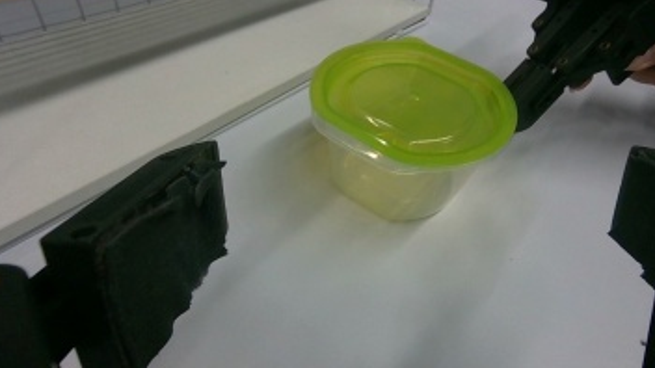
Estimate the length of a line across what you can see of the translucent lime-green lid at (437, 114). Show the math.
True size ~ 10.1 cm
Opposite edges: (326, 59), (501, 146)
Apparent size = sqrt((501 - 326)**2 + (146 - 59)**2) = 195 px
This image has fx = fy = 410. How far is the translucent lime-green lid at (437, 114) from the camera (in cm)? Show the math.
Depth = focal length * true size / apparent size = 410 * 10.1 / 195 = 21.2 cm
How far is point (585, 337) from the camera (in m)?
0.187
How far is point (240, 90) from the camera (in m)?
0.268
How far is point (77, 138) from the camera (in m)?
0.215
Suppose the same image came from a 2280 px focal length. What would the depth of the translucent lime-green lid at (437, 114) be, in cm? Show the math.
Depth = focal length * true size / apparent size = 2280 * 10.1 / 195 = 118.1 cm
